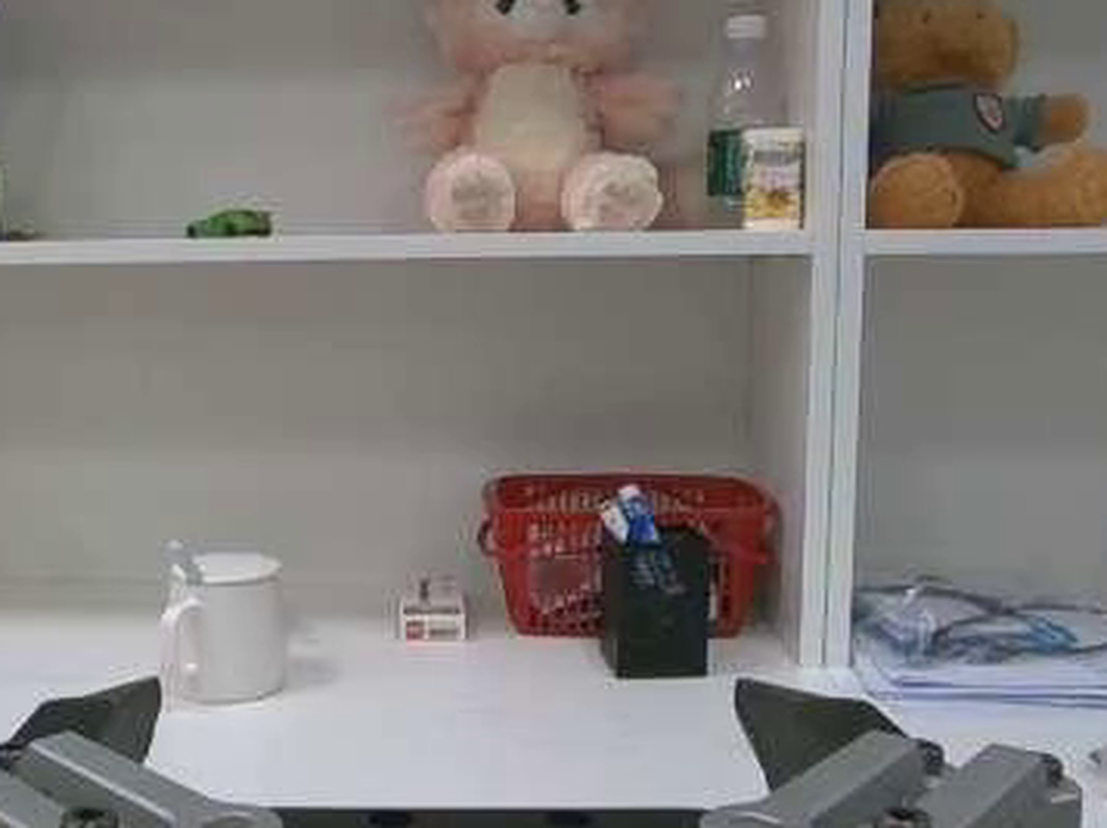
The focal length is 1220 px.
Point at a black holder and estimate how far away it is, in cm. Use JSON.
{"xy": [649, 584], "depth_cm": 94.2}
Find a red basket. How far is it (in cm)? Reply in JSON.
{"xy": [541, 531], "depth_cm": 103.9}
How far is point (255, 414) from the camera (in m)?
1.230
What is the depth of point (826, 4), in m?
0.905
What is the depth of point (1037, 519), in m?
1.171
